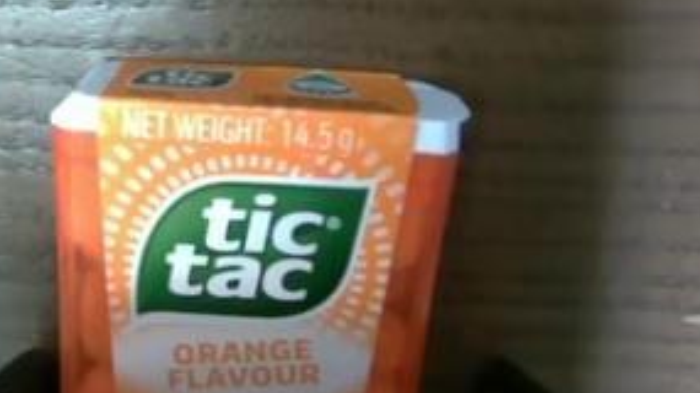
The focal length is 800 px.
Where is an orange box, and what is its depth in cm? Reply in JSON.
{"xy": [254, 178], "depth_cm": 6.8}
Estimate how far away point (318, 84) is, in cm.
7.8
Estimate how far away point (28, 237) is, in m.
0.09
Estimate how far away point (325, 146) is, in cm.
6.8
